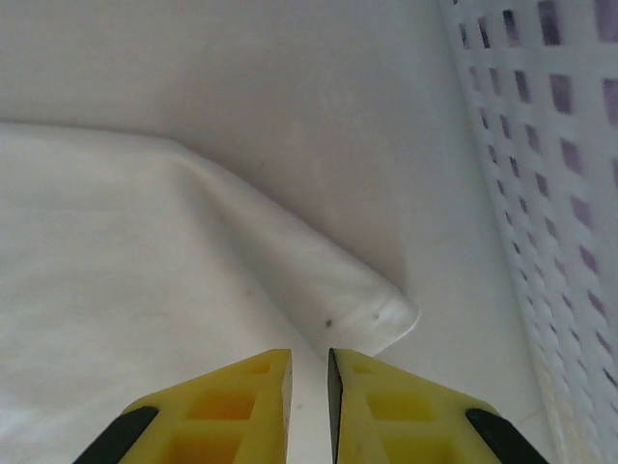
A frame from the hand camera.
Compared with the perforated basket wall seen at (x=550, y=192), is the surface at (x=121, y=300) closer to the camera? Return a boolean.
false
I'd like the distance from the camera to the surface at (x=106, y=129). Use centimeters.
about 10.5 cm
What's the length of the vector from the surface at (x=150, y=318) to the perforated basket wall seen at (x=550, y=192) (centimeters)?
about 11.8 cm
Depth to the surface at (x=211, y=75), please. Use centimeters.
about 10.5 cm
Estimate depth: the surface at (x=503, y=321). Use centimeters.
about 15.0 cm
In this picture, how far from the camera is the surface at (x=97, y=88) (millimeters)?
about 101 mm
